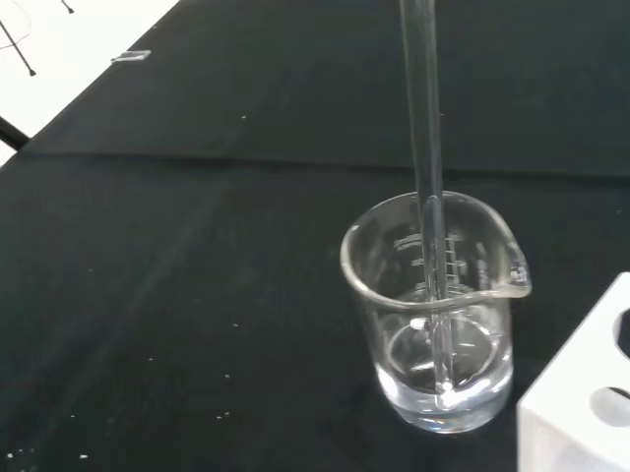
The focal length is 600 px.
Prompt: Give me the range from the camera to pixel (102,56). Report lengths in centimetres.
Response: 257.9 cm

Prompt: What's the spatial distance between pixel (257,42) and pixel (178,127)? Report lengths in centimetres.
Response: 15.4 cm

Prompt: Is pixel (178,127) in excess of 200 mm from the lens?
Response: yep

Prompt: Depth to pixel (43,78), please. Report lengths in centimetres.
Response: 256.6 cm

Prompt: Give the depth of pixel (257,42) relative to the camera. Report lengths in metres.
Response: 0.642 m

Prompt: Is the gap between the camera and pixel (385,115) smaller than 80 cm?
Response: yep

